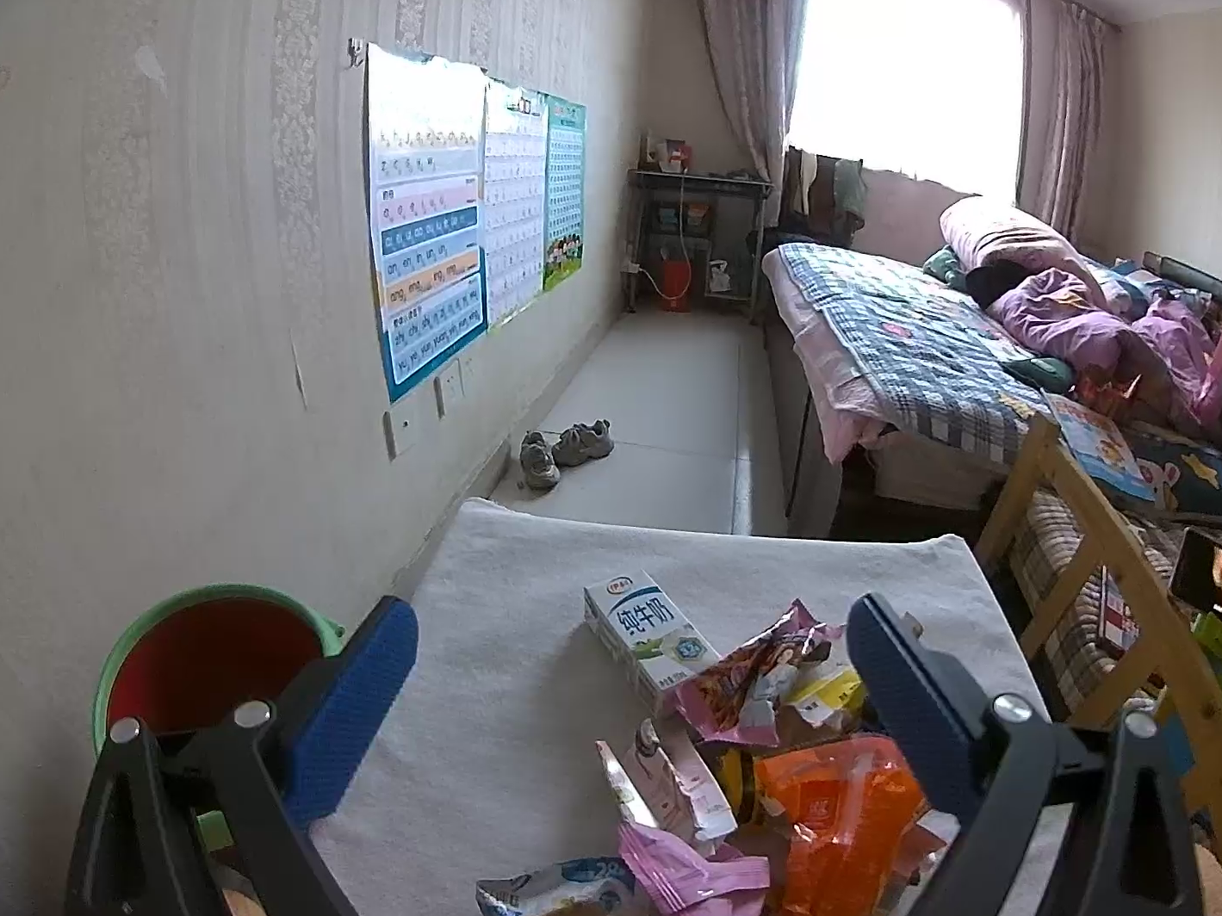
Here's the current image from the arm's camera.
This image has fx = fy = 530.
**Does the white milk carton measure less than 10 cm from side to side? Yes or no?**
Yes.

**How far does the small pink packet @ (688, 888) sit from the orange bag @ (835, 822)? No need to be exact.**
10 cm.

**What is the depth value of the orange bag? No need to be exact.**
20 cm.

**Checking: how far is the white-covered table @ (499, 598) from the pink printed wrapper @ (744, 671)? No need to be exact.**
21 cm.

